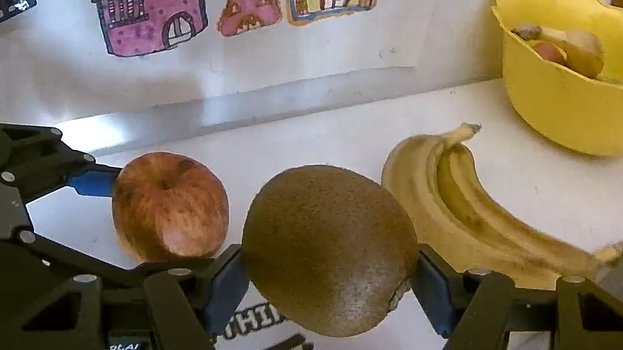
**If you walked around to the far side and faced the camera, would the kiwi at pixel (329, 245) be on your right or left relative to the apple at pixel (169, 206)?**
left

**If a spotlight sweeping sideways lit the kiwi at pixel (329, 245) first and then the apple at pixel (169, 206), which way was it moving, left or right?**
left

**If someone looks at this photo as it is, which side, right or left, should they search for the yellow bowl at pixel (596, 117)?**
right

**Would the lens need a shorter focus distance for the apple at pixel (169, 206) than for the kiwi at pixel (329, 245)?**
no

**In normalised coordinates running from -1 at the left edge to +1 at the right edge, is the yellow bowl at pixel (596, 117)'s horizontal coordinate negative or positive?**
positive

